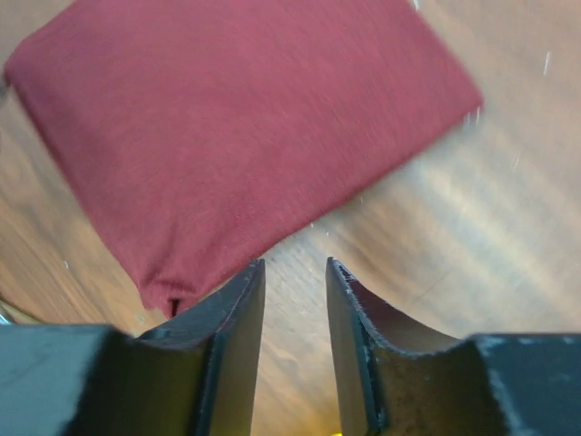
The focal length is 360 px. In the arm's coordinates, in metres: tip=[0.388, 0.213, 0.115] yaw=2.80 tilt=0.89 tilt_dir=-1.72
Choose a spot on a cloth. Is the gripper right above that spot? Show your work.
Cloth: at (204, 127)
Going straight down, the gripper lands at: (329, 248)
Offset right in the image ≈ -0.090 m
Offset up in the image ≈ 0.086 m
Image right, in the arm's axes = (cos(yaw), sin(yaw)) = (cos(2.80), sin(2.80)) = (-0.942, 0.335)
Image up, in the arm's axes = (-sin(yaw), cos(yaw)) = (-0.335, -0.942)
Move = offset right * image right + offset up * image up = -0.090 * (-0.942, 0.335) + 0.086 * (-0.335, -0.942) = (0.056, -0.111) m
Goal = tip + move = (0.388, 0.213) + (0.056, -0.111) = (0.444, 0.102) m
Length of the move = sqrt(0.056^2 + (-0.111)^2) = 0.124 m
Lined up (within 0.02 m)? 0.124 >= 0.02, so no
